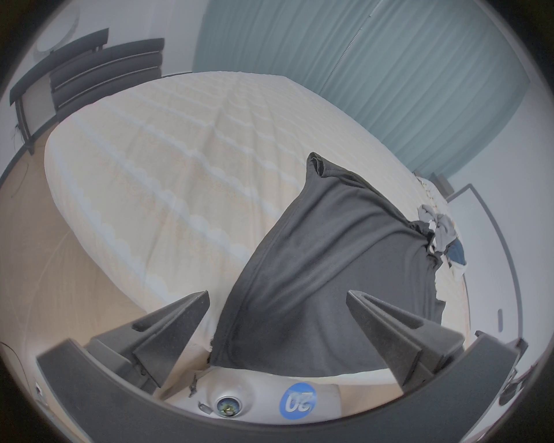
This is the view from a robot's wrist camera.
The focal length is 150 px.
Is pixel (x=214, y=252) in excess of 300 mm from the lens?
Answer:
nope
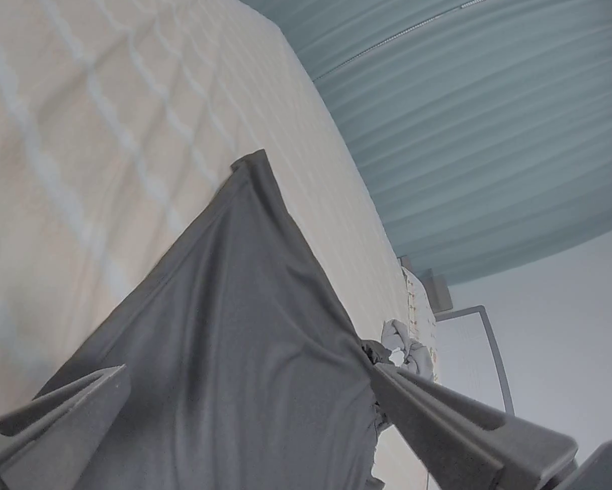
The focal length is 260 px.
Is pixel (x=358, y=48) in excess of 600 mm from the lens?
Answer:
yep
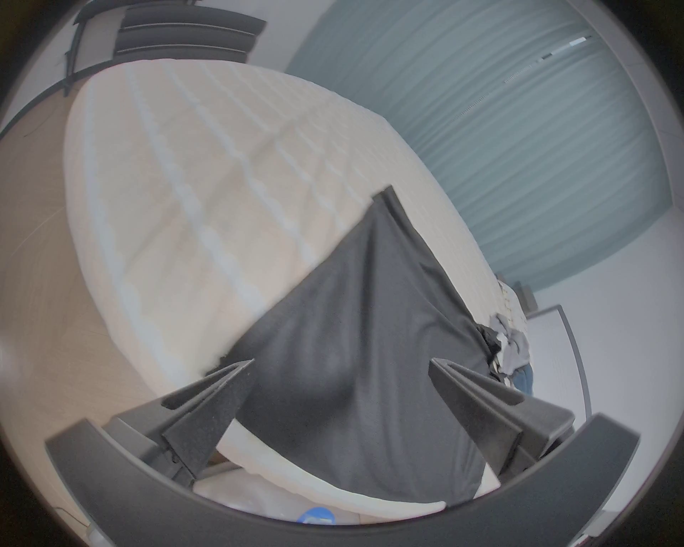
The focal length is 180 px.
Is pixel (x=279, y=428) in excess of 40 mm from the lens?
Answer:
yep
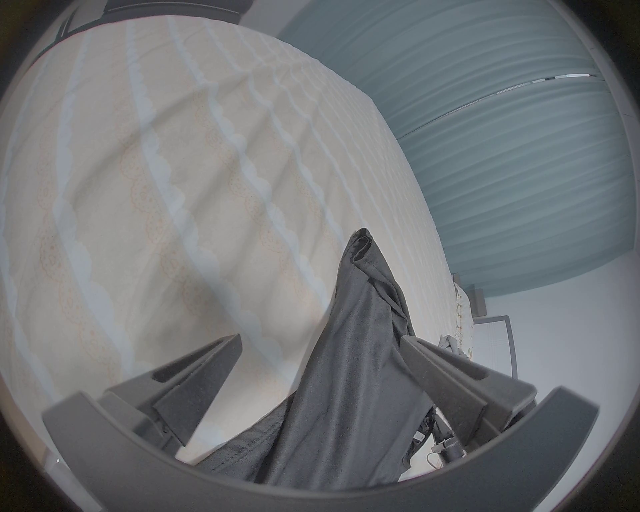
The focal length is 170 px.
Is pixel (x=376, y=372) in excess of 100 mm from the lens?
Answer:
yep
